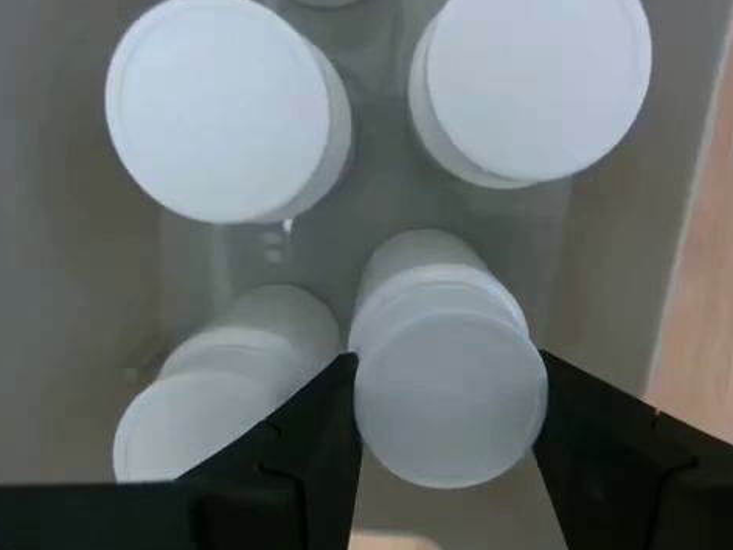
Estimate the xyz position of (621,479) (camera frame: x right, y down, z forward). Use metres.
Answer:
(0.034, 0.027, 0.065)

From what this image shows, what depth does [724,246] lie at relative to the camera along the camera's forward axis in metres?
0.14

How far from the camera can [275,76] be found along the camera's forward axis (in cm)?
8.3

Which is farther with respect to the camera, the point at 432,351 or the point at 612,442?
the point at 432,351

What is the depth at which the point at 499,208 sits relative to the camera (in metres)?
0.16

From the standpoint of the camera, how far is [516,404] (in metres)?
0.09

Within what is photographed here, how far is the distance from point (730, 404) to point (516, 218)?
0.09 m

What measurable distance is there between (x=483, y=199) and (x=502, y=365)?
3.11 inches

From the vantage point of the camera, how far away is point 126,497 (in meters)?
0.04

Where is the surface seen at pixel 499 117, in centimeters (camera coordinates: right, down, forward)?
(2.2, -2.6, 8.2)

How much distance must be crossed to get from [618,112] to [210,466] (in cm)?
8.2

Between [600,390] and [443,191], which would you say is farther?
[443,191]

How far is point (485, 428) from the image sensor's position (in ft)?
0.30

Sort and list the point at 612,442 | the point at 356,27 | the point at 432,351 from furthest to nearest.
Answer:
the point at 356,27 > the point at 432,351 > the point at 612,442

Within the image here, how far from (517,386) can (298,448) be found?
4.3cm

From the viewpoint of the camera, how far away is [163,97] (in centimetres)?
8.4

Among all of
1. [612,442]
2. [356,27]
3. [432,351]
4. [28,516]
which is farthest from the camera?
[356,27]

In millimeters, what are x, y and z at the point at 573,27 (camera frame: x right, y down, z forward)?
(34, -40, 79)

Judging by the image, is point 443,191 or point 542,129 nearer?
point 542,129

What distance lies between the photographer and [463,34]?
0.08 metres

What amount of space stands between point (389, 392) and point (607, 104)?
0.06m

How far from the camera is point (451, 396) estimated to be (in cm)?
9.0
